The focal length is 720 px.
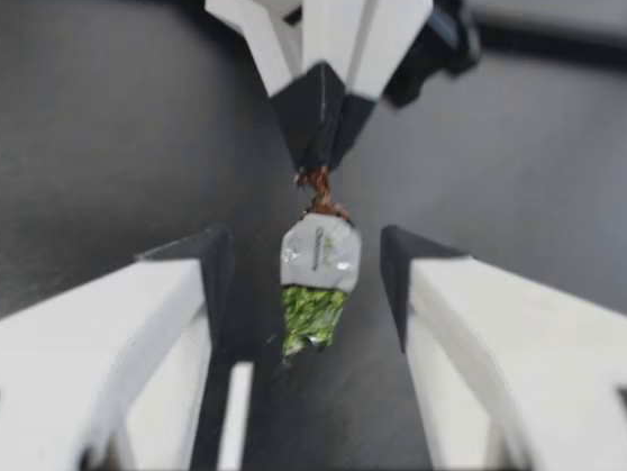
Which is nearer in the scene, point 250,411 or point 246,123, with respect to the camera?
point 250,411

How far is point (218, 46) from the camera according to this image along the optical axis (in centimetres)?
56.4

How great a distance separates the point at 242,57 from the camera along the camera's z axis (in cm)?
56.0

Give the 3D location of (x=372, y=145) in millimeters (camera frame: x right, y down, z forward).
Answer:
(43, -66, 529)

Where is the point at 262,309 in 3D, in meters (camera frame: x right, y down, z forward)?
(-0.030, 0.044, 0.426)

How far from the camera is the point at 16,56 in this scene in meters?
0.518

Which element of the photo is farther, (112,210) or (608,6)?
(608,6)

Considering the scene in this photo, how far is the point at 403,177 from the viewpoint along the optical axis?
515mm

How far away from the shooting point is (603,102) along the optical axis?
612 mm

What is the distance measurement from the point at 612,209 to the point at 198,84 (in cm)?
32.2

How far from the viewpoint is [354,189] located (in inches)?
19.66

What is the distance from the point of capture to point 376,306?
44.3cm

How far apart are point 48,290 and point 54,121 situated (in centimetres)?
13.7

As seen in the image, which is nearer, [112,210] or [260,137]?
[112,210]

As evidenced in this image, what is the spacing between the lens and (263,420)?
0.385 meters

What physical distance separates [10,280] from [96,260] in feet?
0.160

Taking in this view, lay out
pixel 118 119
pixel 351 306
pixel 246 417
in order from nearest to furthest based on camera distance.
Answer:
pixel 246 417, pixel 351 306, pixel 118 119

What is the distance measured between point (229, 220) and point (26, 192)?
0.421 feet

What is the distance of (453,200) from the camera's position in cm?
51.1

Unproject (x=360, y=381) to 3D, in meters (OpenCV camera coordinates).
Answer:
(0.027, 0.084, 0.410)

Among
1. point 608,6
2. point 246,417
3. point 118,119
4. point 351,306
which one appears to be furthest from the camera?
point 608,6

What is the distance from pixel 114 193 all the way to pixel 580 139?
365mm

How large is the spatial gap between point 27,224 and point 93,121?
0.314 feet
